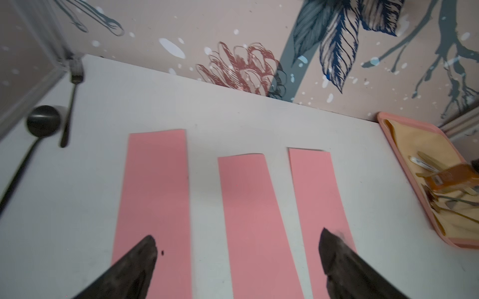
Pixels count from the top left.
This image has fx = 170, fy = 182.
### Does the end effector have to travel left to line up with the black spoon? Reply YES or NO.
YES

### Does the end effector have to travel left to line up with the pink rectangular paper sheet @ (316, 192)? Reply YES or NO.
NO

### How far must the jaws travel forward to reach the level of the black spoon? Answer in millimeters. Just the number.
216

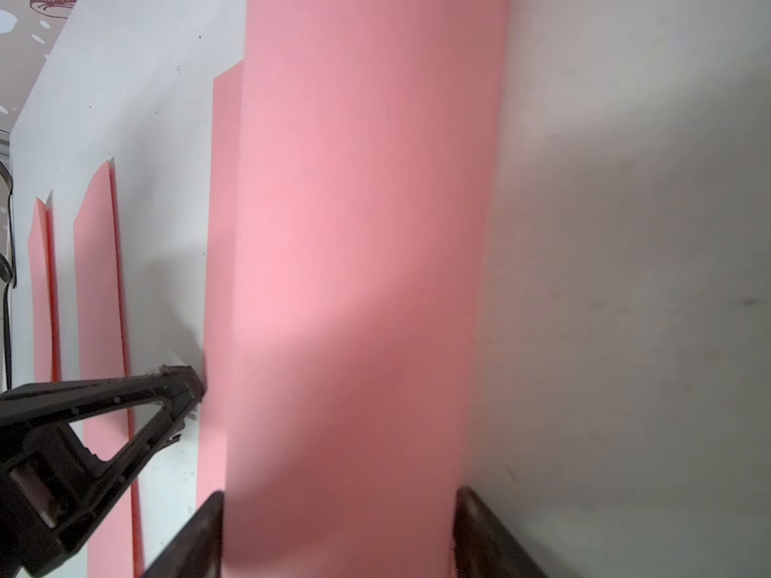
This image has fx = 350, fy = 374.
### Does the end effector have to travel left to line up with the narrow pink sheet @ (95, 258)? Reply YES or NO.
YES

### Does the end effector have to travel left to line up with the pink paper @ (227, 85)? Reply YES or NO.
YES

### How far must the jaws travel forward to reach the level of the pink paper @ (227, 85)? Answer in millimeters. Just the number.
134

